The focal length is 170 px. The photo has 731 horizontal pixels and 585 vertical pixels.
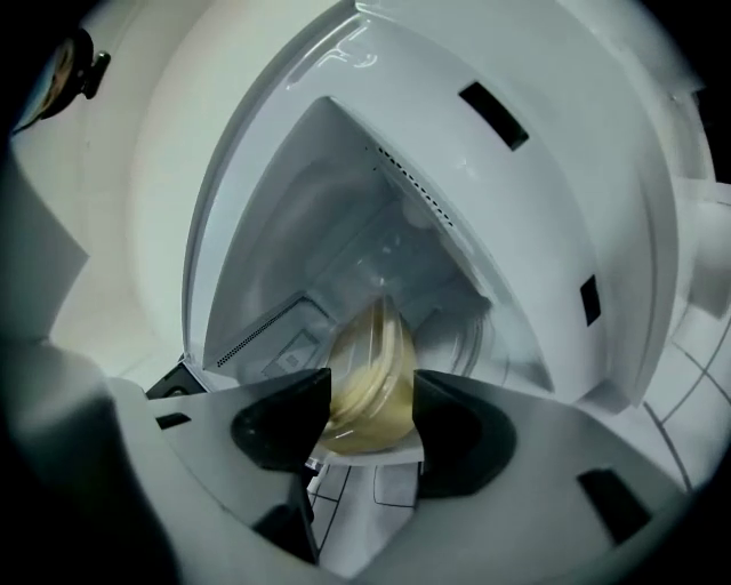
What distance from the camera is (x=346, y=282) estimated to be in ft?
1.211

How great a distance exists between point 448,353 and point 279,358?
0.272 metres

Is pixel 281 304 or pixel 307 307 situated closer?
pixel 281 304

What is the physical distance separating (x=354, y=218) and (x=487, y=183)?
0.781ft

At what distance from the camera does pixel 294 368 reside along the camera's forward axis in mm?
283

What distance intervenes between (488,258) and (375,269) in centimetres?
29.6

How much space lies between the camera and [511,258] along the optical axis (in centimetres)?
4.5

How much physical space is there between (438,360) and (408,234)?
0.220 m

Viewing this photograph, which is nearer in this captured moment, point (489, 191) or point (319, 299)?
point (489, 191)

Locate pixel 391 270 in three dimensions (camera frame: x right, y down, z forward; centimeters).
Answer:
(4.3, -3.6, 33.3)

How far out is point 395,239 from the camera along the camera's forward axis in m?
0.306

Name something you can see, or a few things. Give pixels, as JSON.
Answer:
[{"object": "container", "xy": [371, 371]}]

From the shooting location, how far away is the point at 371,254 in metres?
0.331

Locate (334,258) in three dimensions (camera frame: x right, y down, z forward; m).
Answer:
(-0.071, -0.060, 0.340)

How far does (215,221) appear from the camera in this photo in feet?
0.213

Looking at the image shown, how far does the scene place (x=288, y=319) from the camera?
0.320 metres

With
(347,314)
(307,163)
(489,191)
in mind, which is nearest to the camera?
(489,191)

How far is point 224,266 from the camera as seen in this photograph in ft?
0.248
